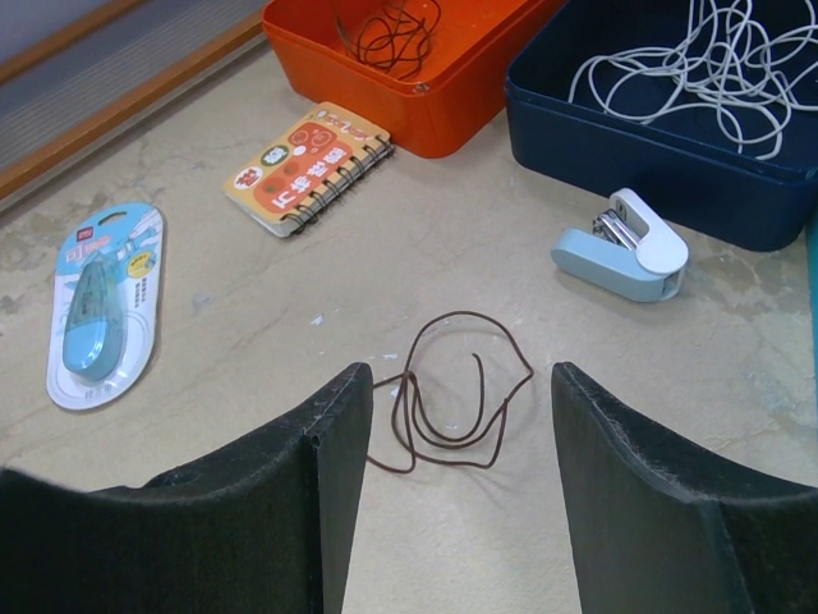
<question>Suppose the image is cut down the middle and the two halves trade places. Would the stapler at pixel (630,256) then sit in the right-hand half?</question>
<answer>no</answer>
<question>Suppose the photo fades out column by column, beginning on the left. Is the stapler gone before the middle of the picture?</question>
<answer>no</answer>
